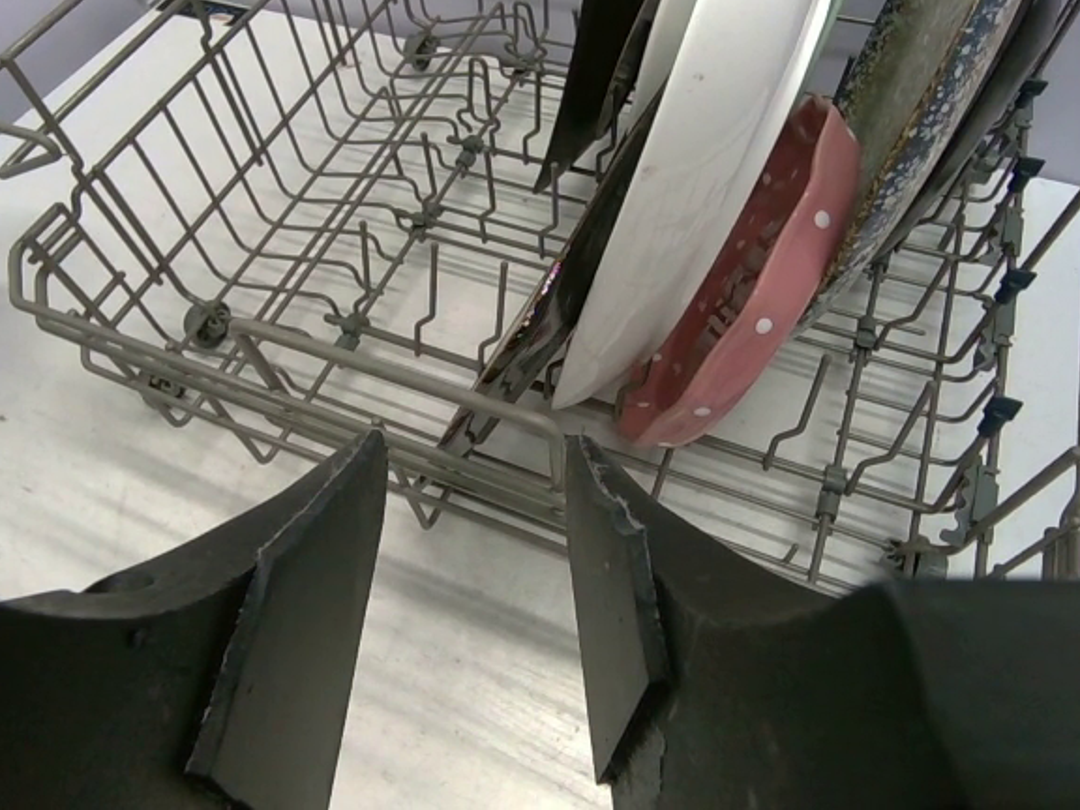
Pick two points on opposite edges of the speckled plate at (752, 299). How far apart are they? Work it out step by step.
Physical size ≈ 15.7 cm
Opposite edges: (655, 443), (849, 130)
Apparent size = √((849 − 655)² + (443 − 130)²) = 368 px
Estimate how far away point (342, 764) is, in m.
0.37
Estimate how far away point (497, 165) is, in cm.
58.1
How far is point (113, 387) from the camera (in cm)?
51.5
